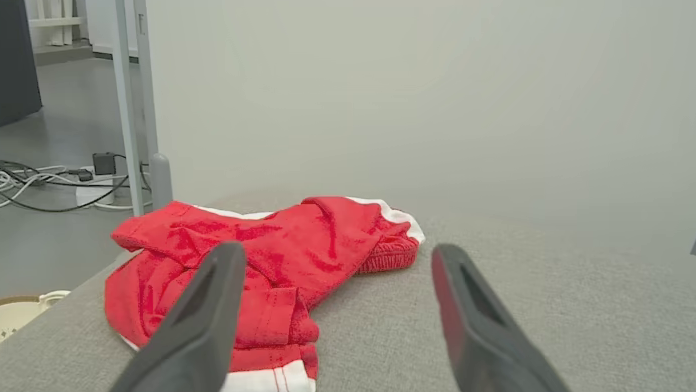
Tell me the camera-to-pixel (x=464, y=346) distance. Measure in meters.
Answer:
0.080 m
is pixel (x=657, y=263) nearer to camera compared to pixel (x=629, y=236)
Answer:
yes
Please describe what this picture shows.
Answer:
Two dark gripper fingers point toward a crumpled red garment with white trim on a grey surface, with a pale panel behind it and cables on the floor to the left.
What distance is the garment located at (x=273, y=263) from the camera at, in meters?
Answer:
0.334 m
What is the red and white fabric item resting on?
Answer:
It is resting on a grey, textured surface.
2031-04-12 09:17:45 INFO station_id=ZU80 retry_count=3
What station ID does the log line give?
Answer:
ZU80
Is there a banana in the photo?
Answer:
No, there isn't.
